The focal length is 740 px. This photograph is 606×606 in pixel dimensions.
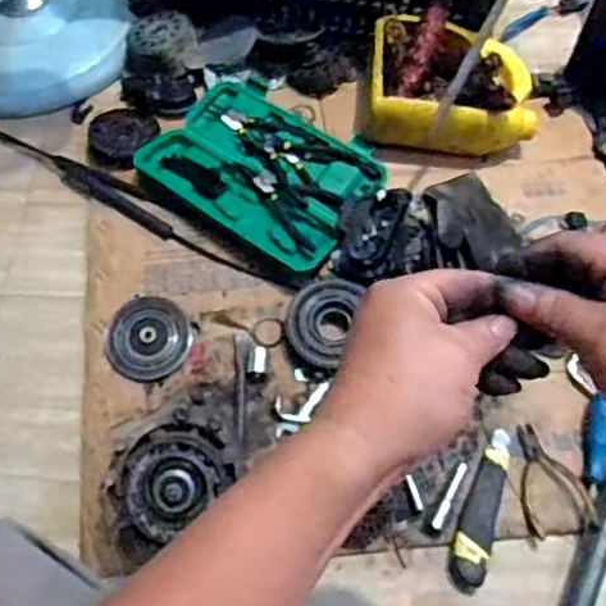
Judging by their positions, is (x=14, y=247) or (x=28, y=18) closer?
(x=14, y=247)

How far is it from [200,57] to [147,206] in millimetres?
276

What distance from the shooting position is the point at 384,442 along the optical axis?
338 mm

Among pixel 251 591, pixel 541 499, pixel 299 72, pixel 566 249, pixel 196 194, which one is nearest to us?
pixel 251 591

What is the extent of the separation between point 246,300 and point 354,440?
0.615 meters

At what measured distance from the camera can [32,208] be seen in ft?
3.296

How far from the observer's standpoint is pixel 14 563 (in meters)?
0.388

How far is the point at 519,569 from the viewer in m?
0.828

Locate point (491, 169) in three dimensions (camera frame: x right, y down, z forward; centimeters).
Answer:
(25.3, -18.2, 101.1)

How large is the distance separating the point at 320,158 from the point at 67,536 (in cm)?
56.3

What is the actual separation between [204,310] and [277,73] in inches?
15.36

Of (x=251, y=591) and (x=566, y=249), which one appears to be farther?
(x=566, y=249)

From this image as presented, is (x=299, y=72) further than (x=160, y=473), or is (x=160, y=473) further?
(x=299, y=72)

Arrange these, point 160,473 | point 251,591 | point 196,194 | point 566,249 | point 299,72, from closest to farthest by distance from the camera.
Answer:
point 251,591 < point 566,249 < point 160,473 < point 196,194 < point 299,72

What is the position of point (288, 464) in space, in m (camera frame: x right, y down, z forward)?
(-0.007, 0.069, 0.335)

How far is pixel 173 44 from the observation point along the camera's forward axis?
1.042 metres

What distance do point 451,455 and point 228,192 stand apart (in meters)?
0.420

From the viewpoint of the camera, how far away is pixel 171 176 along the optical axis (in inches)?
37.94

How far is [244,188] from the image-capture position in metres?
0.977

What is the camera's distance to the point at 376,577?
2.720 ft

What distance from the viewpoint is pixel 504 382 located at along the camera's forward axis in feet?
1.344

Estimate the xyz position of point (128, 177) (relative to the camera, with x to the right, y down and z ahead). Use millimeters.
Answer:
(-240, -173, 997)

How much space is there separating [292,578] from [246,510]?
3.3cm
